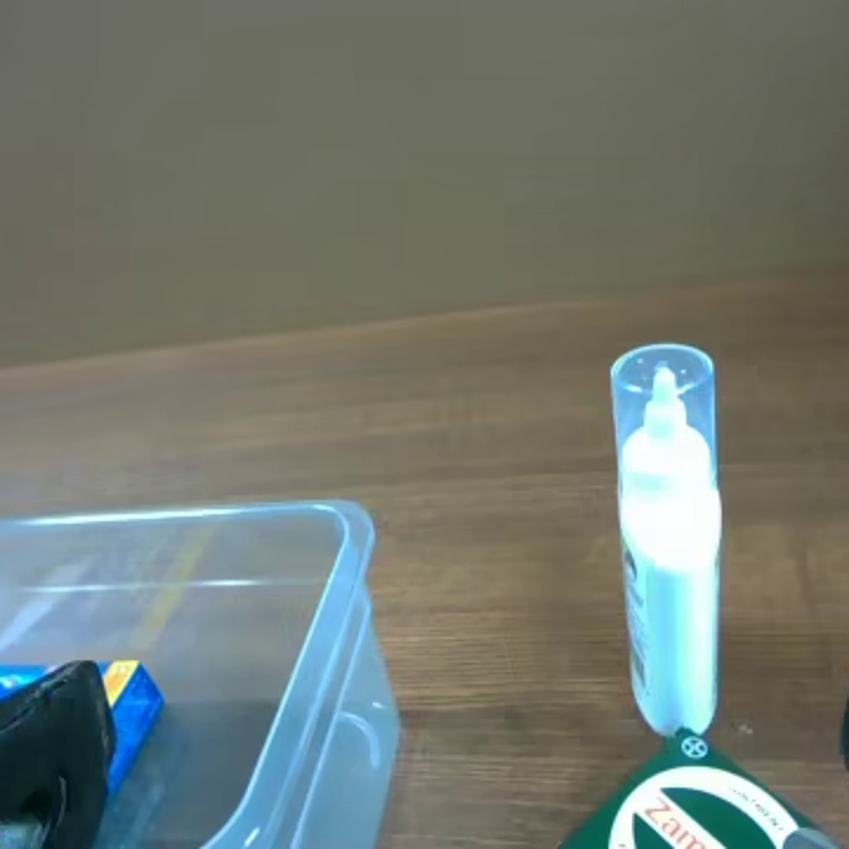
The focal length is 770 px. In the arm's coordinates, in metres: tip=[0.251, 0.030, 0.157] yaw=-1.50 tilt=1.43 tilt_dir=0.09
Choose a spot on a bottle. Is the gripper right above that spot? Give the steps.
Bottle: pixel (663, 373)
Where the gripper would land: below the picture
Gap right in the picture: about 0.041 m
Gap up in the picture: about 0.125 m
Picture right, in the arm's axes = (cos(yaw), sin(yaw)) = (cos(-1.50), sin(-1.50)) = (0.071, -0.997)
Picture up, in the arm's axes = (-sin(yaw), cos(yaw)) = (0.997, 0.071)
Move = gap right * picture right + gap up * picture up = 0.041 * (0.071, -0.997) + 0.125 * (0.997, 0.071) = (0.128, -0.032) m
Goal = tip + move = (0.251, 0.030) + (0.128, -0.032) = (0.379, -0.002) m
Length of the move = sqrt(0.128^2 + (-0.032)^2) = 0.132 m
Lined up (within 0.02 m)? 0.132 >= 0.02, so no
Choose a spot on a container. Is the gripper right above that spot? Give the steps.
Container: pixel (213, 593)
Where the gripper would land: below the picture
Gap right in the picture: about -0.131 m
Gap up in the picture: about 0.154 m
Picture right, in the arm's axes = (cos(yaw), sin(yaw)) = (cos(-1.50), sin(-1.50)) = (0.071, -0.997)
Picture up, in the arm's axes = (-sin(yaw), cos(yaw)) = (0.997, 0.071)
Move = gap right * picture right + gap up * picture up = -0.131 * (0.071, -0.997) + 0.154 * (0.997, 0.071) = (0.144, 0.142) m
Goal = tip + move = (0.251, 0.030) + (0.144, 0.142) = (0.395, 0.172) m
Length of the move = sqrt(0.144^2 + 0.142^2) = 0.202 m
Lined up (within 0.02 m)? 0.202 >= 0.02, so no
